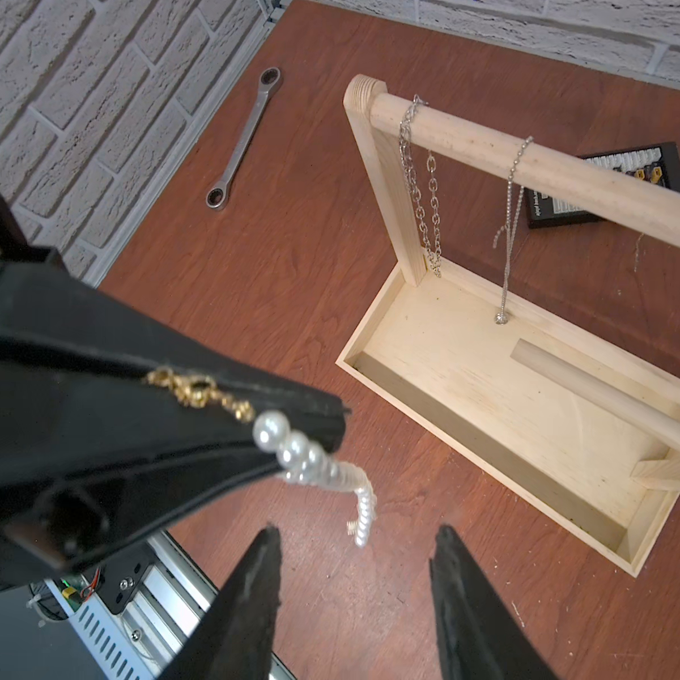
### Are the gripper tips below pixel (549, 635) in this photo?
no

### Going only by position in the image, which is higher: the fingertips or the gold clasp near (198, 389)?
the gold clasp near (198, 389)

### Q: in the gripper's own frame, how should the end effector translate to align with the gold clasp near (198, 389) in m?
0.036 metres to the left, 0.040 metres up

